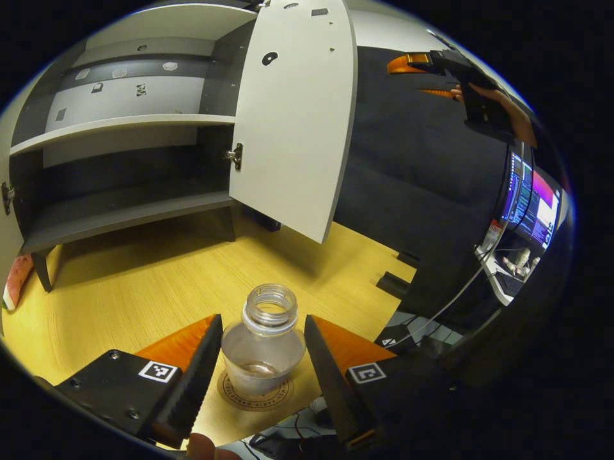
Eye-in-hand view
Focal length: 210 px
Camera distance of the cabinet at (114, 124)?
=> The cabinet at (114, 124) has a depth from the camera of 151 millimetres.
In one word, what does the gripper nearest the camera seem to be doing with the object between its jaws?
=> Grasping
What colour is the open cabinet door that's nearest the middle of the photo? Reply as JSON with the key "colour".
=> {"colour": "white"}
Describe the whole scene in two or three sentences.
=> A gripper with black and orange fingers is around a clear, open-topped bottle on a yellowish wooden surface. Behind it stands a small grey and white cabinet with its doors open and an empty lower shelf. To the right are a dark panel, a second orange-tipped gripper held up by a hand, and a lit screen.
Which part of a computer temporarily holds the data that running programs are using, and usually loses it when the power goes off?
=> RAM (random-access memory)
From this vantage point, how far off is the wooden table at (145, 288)?
=> The camera is separated from the wooden table at (145, 288) by 256 millimetres.
